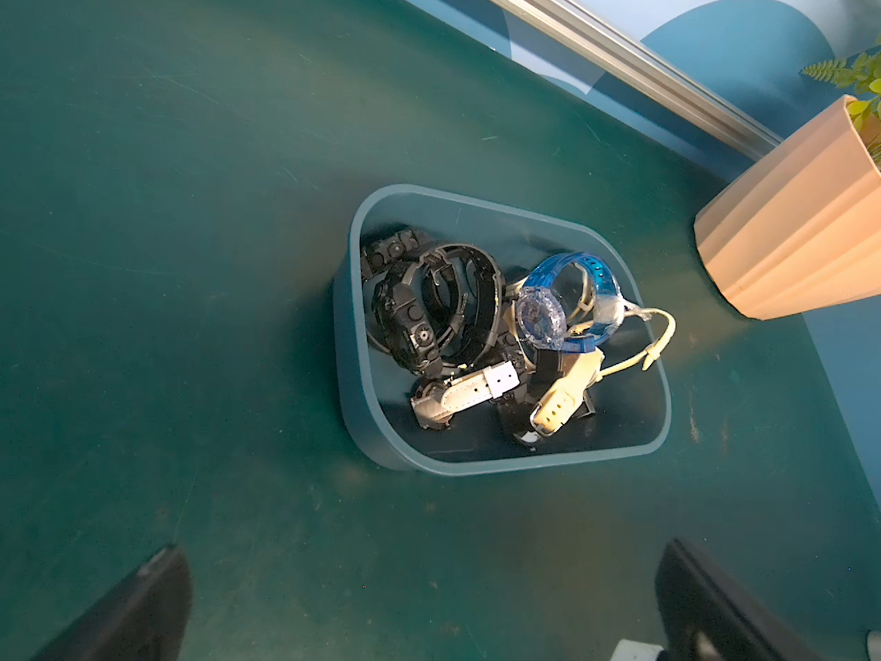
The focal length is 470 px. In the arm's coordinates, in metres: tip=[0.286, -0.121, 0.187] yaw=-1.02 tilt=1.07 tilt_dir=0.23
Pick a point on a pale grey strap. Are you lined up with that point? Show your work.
Pale grey strap: pixel (467, 392)
Spot straight below the gripper: (246, 547)
Gap right in the image: about 0.100 m
Gap up in the image: about 0.073 m
Image right, in the arm's axes = (cos(yaw), sin(yaw)) = (cos(-1.02), sin(-1.02)) = (0.523, -0.852)
Image up, in the arm's axes = (-sin(yaw), cos(yaw)) = (0.852, 0.523)
Move = gap right * image right + gap up * image up = 0.100 * (0.523, -0.852) + 0.073 * (0.852, 0.523) = (0.114, -0.047) m
New position = tip + move = (0.286, -0.121) + (0.114, -0.047) = (0.400, -0.168) m
Distance to move = sqrt(0.114^2 + (-0.047)^2) = 0.123 m
Lined up (within 0.02 m)? 0.123 >= 0.02, so no
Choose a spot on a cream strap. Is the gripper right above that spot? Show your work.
Cream strap: pixel (561, 405)
Spot straight below the gripper: (246, 547)
Gap right in the image: about 0.176 m
Gap up in the image: about 0.076 m
Image right, in the arm's axes = (cos(yaw), sin(yaw)) = (cos(-1.02), sin(-1.02)) = (0.523, -0.852)
Image up, in the arm's axes = (-sin(yaw), cos(yaw)) = (0.852, 0.523)
Move = gap right * image right + gap up * image up = 0.176 * (0.523, -0.852) + 0.076 * (0.852, 0.523) = (0.157, -0.110) m
New position = tip + move = (0.286, -0.121) + (0.157, -0.110) = (0.443, -0.231) m
Distance to move = sqrt(0.157^2 + (-0.110)^2) = 0.192 m
Lined up (within 0.02 m)? 0.192 >= 0.02, so no
